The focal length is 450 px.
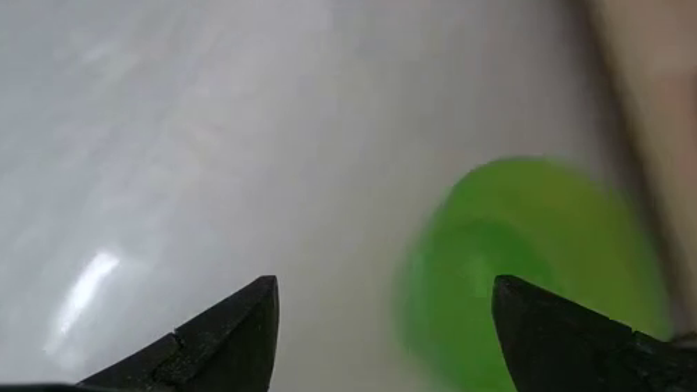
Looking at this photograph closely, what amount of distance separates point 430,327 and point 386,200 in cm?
6.6

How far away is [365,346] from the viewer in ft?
0.672

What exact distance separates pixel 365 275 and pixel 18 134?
161 mm

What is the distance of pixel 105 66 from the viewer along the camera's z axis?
0.205m

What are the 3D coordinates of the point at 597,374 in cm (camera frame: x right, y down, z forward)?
(3.9, 2.8, 6.8)

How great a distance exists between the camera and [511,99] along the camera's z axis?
27.6 centimetres

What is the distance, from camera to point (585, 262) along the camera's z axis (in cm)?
23.7

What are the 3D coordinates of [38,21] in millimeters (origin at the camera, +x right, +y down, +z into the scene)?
(-138, -77, 202)

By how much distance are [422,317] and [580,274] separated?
93 millimetres

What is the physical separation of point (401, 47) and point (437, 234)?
109 millimetres

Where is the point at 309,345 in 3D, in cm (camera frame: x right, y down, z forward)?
(-1.7, 6.7, 19.7)

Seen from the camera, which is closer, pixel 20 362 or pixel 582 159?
pixel 20 362

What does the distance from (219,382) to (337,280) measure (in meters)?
0.144

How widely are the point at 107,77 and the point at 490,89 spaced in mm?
205

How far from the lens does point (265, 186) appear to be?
21.2 cm

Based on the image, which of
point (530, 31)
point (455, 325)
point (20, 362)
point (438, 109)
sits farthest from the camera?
point (530, 31)

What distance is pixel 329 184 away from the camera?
0.730 ft

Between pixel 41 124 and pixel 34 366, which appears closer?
pixel 34 366

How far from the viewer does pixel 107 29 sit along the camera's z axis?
0.689 ft

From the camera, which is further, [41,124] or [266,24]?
[266,24]

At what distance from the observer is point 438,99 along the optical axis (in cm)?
25.9

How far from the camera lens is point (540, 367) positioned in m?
0.084

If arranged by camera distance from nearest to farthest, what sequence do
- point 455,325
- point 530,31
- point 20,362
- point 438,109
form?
1. point 20,362
2. point 455,325
3. point 438,109
4. point 530,31
